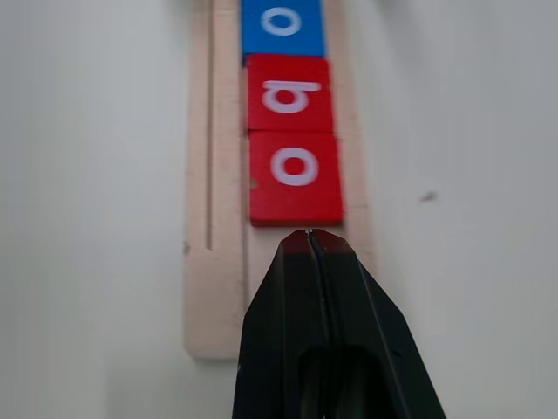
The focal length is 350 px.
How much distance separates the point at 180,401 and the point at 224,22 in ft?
0.398

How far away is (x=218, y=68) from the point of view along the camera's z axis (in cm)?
11.5

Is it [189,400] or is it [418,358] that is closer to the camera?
[418,358]

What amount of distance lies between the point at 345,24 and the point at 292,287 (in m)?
0.104

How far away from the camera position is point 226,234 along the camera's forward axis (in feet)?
0.334

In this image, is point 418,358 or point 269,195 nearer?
point 418,358

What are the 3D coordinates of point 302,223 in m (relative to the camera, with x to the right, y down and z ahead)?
(0.008, 0.004, 0.102)

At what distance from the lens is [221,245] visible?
0.101m

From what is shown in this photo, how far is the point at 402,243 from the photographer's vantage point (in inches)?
4.43

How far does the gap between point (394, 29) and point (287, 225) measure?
9.2cm

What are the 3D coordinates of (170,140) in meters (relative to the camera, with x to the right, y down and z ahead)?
(-0.034, -0.022, 0.113)

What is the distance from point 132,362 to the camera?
96mm

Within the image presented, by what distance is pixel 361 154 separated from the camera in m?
0.114

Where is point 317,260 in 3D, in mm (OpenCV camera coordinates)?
(10, 11, 76)

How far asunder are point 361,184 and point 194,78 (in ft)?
0.214

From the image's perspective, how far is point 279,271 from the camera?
0.079 meters

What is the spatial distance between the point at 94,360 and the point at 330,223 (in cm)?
7.7

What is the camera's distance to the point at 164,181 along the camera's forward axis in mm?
109

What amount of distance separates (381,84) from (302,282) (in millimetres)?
90

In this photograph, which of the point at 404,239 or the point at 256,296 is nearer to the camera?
the point at 256,296

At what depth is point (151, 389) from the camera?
9.5 cm
